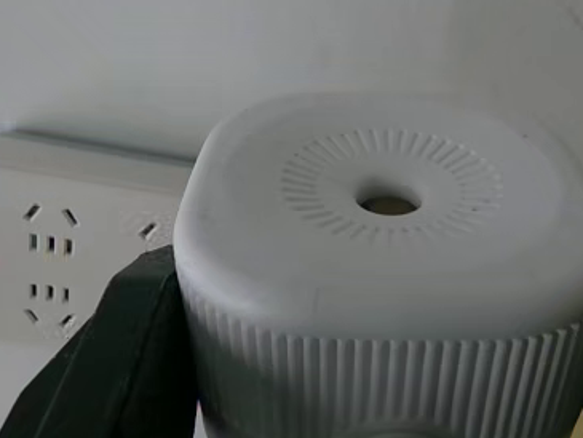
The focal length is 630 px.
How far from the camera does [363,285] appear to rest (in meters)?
0.067

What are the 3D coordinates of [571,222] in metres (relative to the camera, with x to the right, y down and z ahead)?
(0.035, 0.001, 0.075)

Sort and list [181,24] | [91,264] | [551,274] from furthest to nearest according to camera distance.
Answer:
[91,264] → [181,24] → [551,274]

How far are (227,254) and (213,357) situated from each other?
13mm

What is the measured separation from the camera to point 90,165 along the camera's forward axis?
0.259 meters

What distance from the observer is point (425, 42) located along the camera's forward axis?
0.780ft

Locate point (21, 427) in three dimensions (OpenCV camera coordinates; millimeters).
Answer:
(-27, 21, 64)

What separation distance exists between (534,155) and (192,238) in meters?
0.051

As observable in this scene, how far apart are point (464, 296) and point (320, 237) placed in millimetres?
18

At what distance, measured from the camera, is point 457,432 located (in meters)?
0.074

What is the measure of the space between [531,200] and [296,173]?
0.104 ft

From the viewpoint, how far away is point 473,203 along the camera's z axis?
0.080 metres

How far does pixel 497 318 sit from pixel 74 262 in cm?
25.3

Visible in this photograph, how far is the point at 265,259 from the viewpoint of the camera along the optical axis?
7.1 cm

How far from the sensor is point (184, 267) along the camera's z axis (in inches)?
2.92

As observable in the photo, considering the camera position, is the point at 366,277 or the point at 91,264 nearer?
the point at 366,277

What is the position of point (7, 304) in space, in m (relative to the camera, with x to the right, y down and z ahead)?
(-0.134, 0.040, 0.302)

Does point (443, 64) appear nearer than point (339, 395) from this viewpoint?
No

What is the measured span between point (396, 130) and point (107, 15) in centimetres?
17.2

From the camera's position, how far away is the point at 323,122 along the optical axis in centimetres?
9.8

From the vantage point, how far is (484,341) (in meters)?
0.066

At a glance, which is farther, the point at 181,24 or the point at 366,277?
the point at 181,24

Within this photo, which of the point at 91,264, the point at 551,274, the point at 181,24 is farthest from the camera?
the point at 91,264
